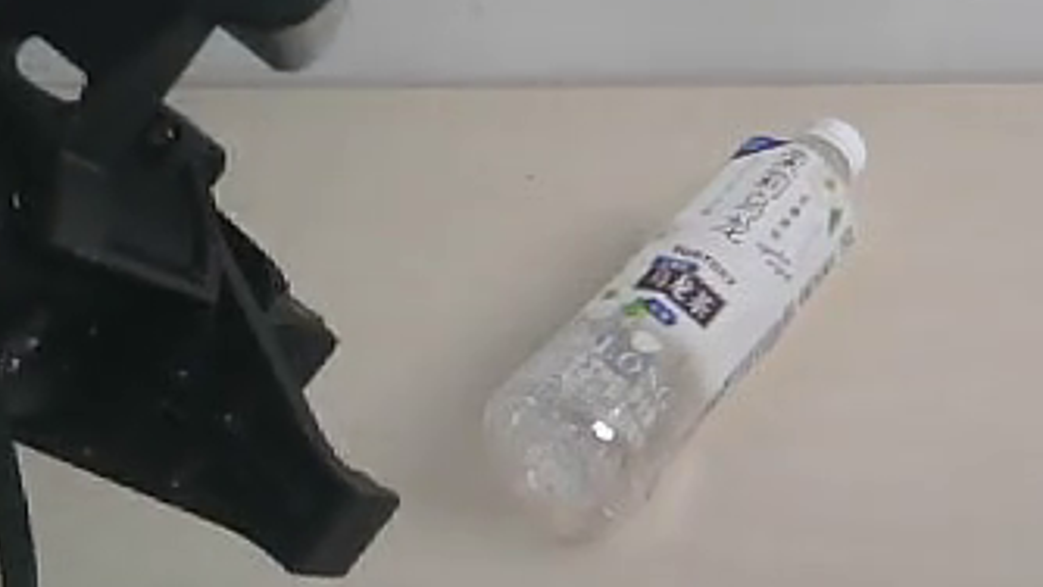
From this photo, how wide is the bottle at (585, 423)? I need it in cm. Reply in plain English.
The physical width of the bottle at (585, 423) comes out to 5.8 centimetres.
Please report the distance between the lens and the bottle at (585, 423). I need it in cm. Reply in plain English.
In this image, the depth of the bottle at (585, 423) is roughly 51.0 centimetres.
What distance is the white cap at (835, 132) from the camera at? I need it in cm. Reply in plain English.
The depth of the white cap at (835, 132) is 61.7 centimetres.
